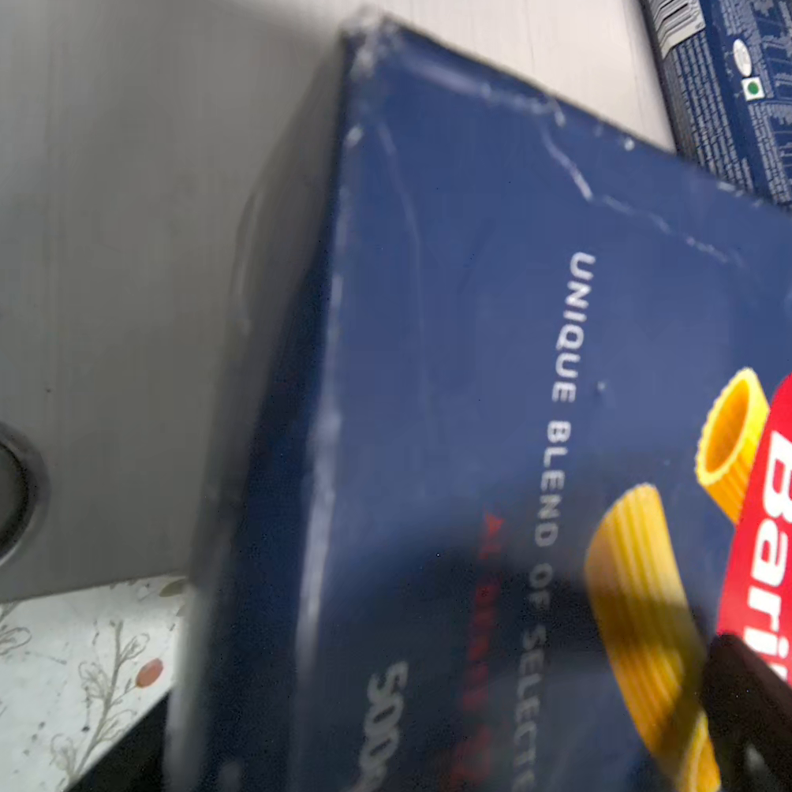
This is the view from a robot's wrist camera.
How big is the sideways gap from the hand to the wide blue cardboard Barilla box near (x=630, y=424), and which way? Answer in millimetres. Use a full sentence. Seen from the wrist camera, the wide blue cardboard Barilla box near (x=630, y=424) is offset from the fingertips by 22mm right.
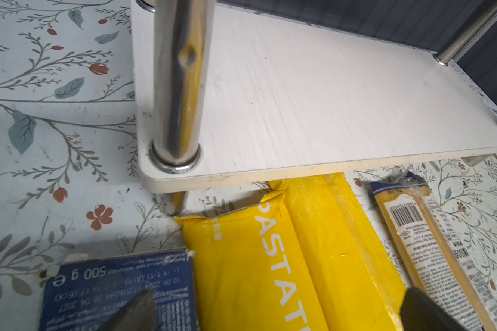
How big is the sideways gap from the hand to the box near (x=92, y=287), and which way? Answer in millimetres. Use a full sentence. Seen from the wrist camera, the box near (x=92, y=287) is offset from the fingertips by 96mm left.
